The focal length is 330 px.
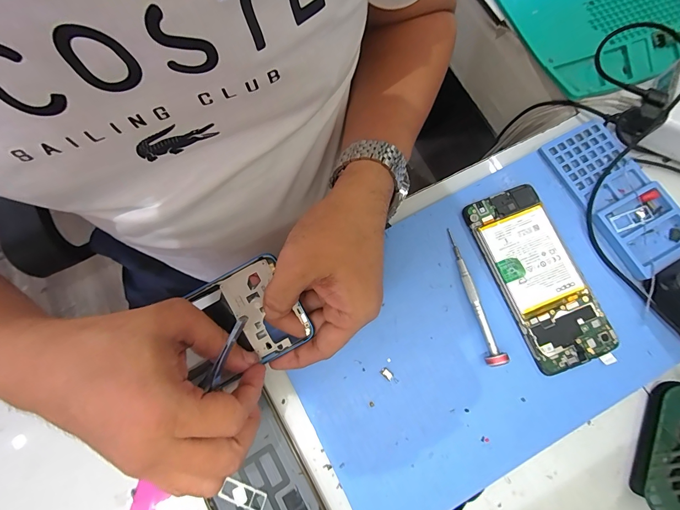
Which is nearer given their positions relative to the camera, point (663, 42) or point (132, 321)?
point (132, 321)

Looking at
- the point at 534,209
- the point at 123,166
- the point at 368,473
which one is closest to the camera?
the point at 123,166

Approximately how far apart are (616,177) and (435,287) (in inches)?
8.05

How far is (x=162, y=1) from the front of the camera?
14.5 cm

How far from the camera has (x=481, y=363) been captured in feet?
0.931

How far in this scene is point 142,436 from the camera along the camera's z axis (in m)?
0.171

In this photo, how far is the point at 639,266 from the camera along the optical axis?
0.958ft

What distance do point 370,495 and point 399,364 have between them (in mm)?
102

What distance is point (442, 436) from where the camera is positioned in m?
0.271

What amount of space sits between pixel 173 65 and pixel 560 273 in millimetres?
326

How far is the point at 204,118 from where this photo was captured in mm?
216

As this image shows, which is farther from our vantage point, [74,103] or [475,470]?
[475,470]

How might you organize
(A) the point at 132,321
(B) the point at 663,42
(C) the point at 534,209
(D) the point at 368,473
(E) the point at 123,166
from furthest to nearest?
(B) the point at 663,42
(C) the point at 534,209
(D) the point at 368,473
(E) the point at 123,166
(A) the point at 132,321

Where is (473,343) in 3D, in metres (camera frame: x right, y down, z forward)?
(0.115, 0.077, 0.287)

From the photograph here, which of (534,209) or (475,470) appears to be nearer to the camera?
(475,470)

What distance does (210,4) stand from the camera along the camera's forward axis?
152mm

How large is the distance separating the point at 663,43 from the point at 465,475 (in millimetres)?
485

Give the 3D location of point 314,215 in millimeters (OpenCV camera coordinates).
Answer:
(-17, -26, 220)

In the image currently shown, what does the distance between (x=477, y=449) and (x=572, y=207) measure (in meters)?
0.233

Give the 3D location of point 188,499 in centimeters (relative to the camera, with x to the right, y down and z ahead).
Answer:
(-12.3, 19.8, 26.9)

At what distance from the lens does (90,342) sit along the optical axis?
19.2 cm

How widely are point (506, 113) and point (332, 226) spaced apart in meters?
0.354

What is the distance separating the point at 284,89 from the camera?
217 mm
